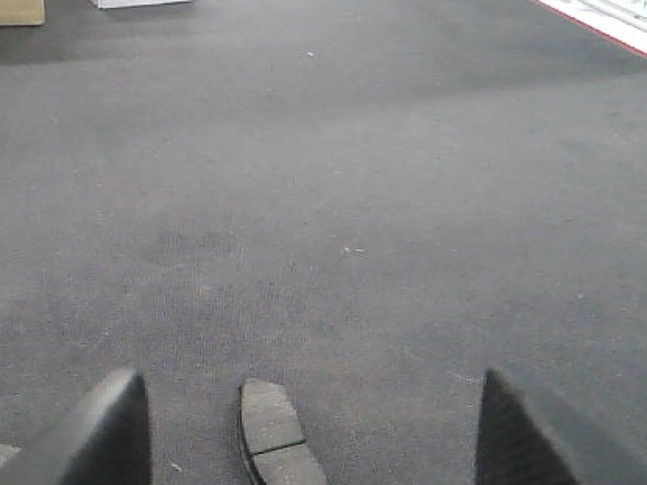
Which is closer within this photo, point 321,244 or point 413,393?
point 413,393

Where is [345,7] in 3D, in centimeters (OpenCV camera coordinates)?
(3.2, -34.5, 112.4)

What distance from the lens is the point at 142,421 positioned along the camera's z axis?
0.396 feet

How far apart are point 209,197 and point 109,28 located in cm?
41.4

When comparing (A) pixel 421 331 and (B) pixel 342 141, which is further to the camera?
(B) pixel 342 141

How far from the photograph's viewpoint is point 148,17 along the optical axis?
3.280ft

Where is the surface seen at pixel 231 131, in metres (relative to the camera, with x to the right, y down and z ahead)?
(-0.091, -0.109, 0.755)

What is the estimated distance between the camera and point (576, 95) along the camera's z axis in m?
0.925

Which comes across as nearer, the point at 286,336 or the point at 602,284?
the point at 286,336

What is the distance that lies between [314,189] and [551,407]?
579 millimetres

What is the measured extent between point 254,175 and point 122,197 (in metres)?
0.119

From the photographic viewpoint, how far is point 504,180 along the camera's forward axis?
0.728 meters

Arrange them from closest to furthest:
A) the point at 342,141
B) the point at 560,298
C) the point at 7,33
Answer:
1. the point at 560,298
2. the point at 342,141
3. the point at 7,33

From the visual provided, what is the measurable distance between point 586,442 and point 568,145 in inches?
29.72

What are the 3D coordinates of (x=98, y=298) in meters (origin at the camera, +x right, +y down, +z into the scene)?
(-0.153, 0.038, 0.527)

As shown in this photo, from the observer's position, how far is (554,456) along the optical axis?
0.095 meters

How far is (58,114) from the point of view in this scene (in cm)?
74.7

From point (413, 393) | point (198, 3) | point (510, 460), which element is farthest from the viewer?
point (198, 3)

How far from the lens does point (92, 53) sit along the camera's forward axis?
880mm

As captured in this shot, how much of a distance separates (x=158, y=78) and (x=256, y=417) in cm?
51.2

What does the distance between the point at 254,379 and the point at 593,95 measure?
647mm

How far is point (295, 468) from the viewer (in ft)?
1.355

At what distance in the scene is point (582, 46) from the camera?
108.0cm
